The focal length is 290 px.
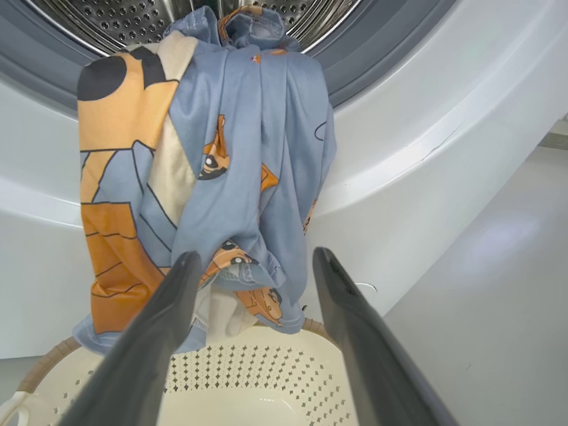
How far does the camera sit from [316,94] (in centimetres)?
16.7

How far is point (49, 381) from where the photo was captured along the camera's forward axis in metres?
0.220

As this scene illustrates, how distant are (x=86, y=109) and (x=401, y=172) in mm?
217

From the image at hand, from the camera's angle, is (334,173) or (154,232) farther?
(334,173)

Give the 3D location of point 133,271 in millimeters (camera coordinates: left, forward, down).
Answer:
(90, 166, 35)

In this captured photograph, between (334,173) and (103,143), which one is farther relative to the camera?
(334,173)

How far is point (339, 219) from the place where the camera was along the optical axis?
0.252m

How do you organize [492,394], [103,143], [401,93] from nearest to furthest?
[103,143] < [401,93] < [492,394]

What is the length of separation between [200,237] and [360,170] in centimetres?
14.2

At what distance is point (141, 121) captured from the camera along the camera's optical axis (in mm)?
134

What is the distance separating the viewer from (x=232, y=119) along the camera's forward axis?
0.485ft

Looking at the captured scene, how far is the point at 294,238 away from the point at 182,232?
0.072 m

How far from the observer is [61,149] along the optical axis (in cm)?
16.3

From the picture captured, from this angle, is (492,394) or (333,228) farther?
(492,394)

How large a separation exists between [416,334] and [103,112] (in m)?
0.489

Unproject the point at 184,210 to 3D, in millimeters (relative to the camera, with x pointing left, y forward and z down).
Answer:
(54, 151, -1)

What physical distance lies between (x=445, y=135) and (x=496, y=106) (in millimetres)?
36

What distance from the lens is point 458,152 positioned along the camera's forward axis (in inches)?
8.98

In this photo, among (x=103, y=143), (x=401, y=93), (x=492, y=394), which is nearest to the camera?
(x=103, y=143)

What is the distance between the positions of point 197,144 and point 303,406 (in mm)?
321

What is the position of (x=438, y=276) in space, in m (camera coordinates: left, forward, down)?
(-0.284, 0.549, 0.118)

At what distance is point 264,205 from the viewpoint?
174mm

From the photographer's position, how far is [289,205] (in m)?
0.179
